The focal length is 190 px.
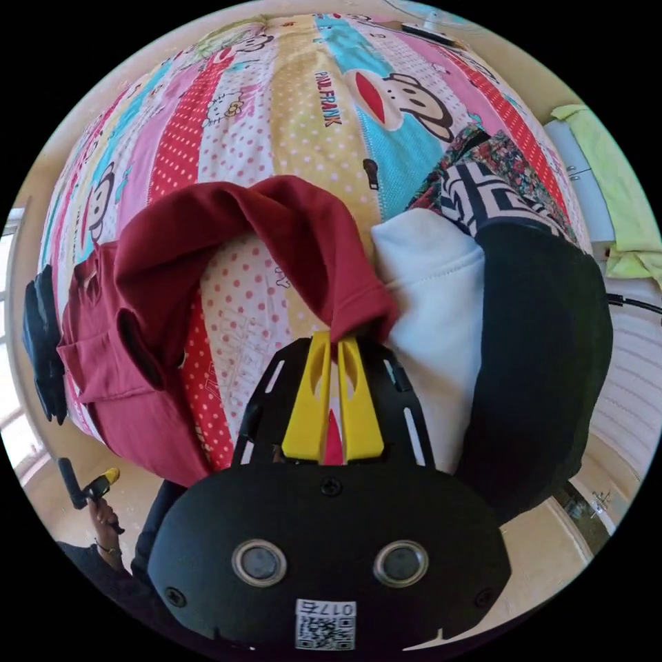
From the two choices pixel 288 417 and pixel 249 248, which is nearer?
pixel 288 417

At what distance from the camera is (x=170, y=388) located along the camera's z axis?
0.216 m

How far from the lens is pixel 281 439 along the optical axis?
63 mm

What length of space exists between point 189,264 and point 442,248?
0.245 meters

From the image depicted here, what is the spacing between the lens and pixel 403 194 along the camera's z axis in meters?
0.171

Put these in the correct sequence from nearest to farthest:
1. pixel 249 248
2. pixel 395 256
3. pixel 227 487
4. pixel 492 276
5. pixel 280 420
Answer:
1. pixel 227 487
2. pixel 280 420
3. pixel 492 276
4. pixel 395 256
5. pixel 249 248

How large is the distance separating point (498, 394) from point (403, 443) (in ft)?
0.261

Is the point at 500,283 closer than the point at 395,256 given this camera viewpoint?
Yes

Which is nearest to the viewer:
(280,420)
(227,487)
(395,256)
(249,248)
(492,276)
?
(227,487)

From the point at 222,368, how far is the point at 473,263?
0.894ft

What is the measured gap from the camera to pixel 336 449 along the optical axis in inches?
9.49

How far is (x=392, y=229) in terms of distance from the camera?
0.431 ft

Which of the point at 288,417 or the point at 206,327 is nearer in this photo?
the point at 288,417

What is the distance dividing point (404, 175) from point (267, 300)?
21.2cm

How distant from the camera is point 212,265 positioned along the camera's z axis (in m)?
0.193

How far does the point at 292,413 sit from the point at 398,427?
0.134 feet

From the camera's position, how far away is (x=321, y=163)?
16.4cm

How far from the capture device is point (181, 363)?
22.1 centimetres

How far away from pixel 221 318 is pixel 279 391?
0.170 meters

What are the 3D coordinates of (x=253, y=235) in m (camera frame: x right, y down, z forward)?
(-0.081, -0.110, 0.184)

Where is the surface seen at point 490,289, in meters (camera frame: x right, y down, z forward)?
(0.101, -0.030, 0.094)

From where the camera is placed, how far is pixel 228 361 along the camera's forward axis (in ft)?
0.720

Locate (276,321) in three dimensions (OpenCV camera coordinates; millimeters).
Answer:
(-56, -17, 207)
